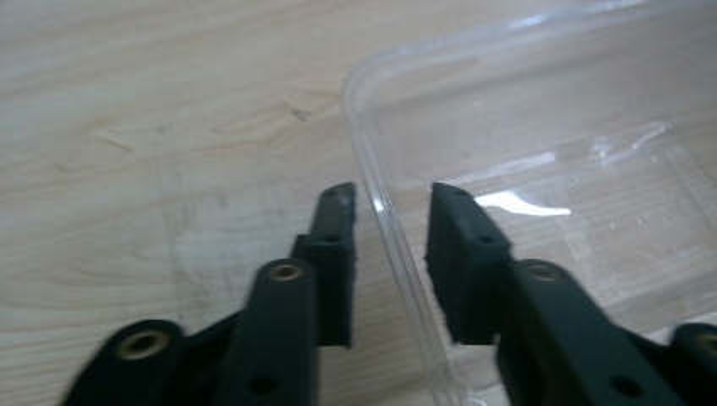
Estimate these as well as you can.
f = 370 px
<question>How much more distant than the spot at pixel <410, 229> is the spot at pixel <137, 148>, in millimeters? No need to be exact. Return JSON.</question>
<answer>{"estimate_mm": 22}</answer>
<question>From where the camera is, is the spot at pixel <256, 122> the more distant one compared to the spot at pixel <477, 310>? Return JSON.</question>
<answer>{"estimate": true}</answer>
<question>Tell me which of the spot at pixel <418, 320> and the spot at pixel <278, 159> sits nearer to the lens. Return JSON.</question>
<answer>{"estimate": "spot at pixel <418, 320>"}</answer>
